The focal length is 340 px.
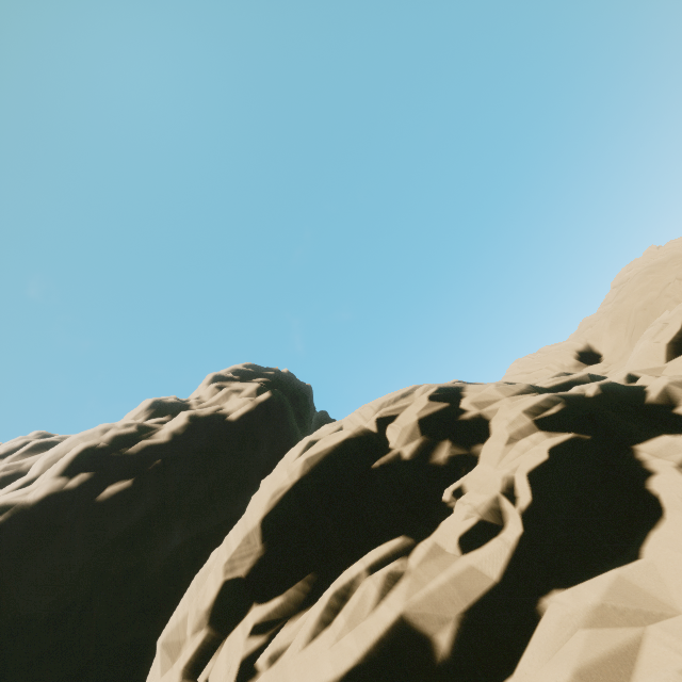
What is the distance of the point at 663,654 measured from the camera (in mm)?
6340

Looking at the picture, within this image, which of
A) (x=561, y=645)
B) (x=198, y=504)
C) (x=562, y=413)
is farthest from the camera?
(x=198, y=504)

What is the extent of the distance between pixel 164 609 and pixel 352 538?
17.4 metres

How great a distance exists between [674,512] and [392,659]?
7832 millimetres

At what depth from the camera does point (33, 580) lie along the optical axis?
19656 mm

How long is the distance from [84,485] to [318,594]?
901 inches

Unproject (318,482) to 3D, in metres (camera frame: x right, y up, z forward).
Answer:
(-0.83, -5.13, 12.40)

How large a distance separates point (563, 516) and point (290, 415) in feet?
92.8

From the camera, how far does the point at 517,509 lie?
9477 mm

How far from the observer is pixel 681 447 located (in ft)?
33.1

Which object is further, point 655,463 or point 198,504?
point 198,504

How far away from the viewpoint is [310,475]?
12430 mm

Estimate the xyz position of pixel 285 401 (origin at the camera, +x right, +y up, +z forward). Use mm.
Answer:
(-5727, -6163, 34906)

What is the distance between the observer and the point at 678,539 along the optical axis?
812 cm

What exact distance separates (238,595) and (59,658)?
53.7ft

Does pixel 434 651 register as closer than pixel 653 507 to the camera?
Yes

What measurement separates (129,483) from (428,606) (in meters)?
23.1

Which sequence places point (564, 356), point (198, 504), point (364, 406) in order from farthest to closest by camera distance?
1. point (564, 356)
2. point (198, 504)
3. point (364, 406)

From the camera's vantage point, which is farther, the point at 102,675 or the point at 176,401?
the point at 176,401

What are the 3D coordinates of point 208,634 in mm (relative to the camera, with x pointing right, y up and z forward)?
(-3903, -8636, 10031)

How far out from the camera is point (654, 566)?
7.90 m

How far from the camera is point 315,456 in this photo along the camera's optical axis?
13.2m

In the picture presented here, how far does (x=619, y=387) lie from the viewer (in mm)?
12719
